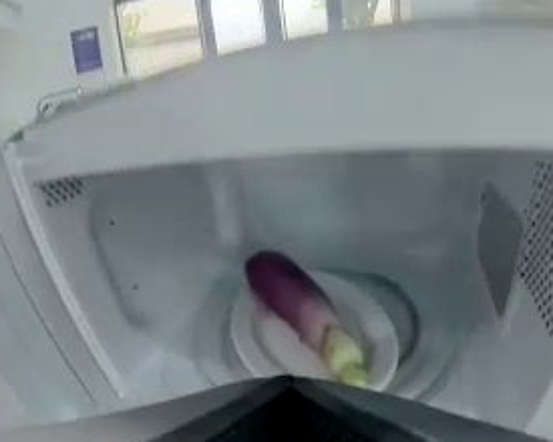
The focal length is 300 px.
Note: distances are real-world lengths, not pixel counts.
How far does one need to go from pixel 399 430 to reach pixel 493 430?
0.082 feet

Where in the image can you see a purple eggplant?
[294,294]

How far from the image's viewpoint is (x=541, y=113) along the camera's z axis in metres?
0.06

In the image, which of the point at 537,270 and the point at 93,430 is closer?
the point at 93,430

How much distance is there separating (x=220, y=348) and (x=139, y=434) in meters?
0.22

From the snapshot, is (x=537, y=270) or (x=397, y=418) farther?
(x=537, y=270)

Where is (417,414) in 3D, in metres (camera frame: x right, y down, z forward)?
(0.038, 0.053, 0.069)

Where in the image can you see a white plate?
[375, 344]

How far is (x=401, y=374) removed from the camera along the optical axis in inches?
8.41

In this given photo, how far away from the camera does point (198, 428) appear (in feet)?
0.22

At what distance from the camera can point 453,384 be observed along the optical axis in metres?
0.19

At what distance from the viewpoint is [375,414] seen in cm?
7.1

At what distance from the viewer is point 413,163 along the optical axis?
331 mm

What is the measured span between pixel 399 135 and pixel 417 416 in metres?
0.08

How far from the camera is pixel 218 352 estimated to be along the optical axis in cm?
26.9

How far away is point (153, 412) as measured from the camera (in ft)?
0.24

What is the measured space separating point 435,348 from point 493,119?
0.736 ft

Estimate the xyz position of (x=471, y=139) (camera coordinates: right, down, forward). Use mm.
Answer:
(53, -23, 73)
